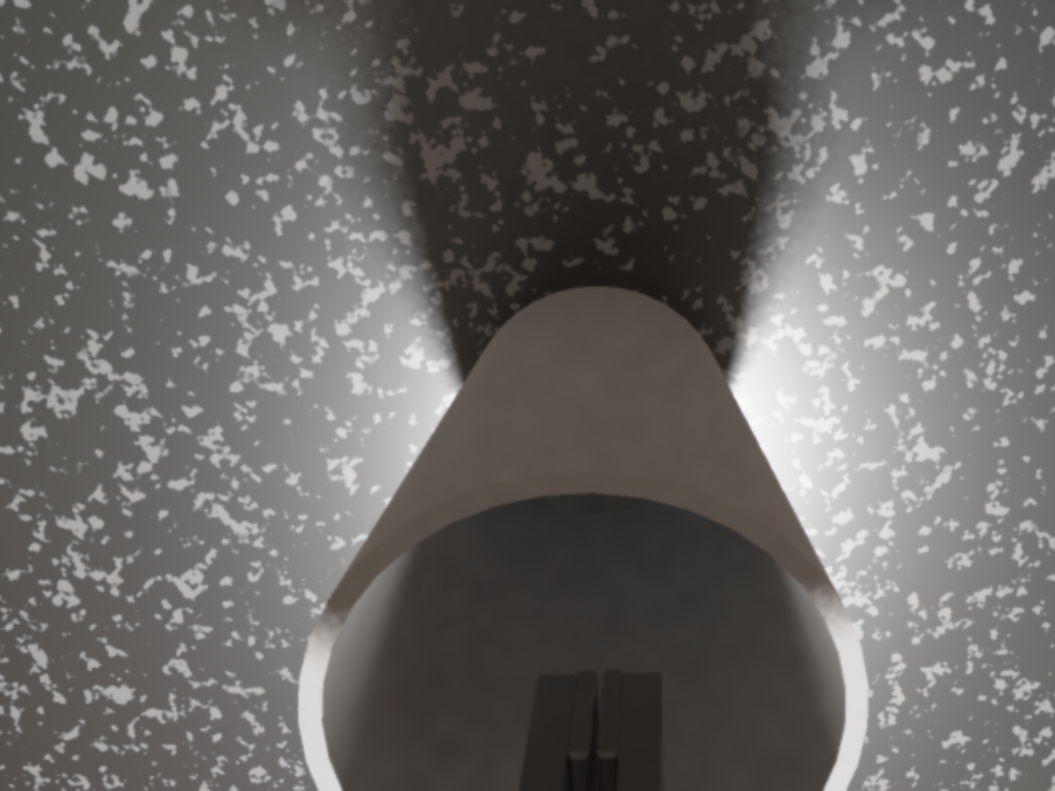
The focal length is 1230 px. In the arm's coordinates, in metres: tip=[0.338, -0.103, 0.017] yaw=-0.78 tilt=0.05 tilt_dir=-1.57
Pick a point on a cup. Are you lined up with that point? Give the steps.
Cup: pixel (586, 574)
Where the gripper would land: (608, 397)
Offset right in the image ≈ -0.005 m
Offset up in the image ≈ -0.029 m
Image right, in the arm's axes = (cos(yaw), sin(yaw)) = (cos(-0.78), sin(-0.78)) = (0.711, -0.703)
Image up, in the arm's axes = (-sin(yaw), cos(yaw)) = (0.703, 0.711)
Move = offset right × image right + offset up × image up = -0.005 × (0.711, -0.703) + (-0.029) × (0.703, 0.711) = (-0.024, -0.017) m
Target = tip + move = (0.338, -0.103) + (-0.024, -0.017) = (0.314, -0.120) m
Length of the move = √((-0.024)² + (-0.017)²) = 0.029 m
Lined up (within 0.02 m)? 0.029 ≥ 0.02, so no
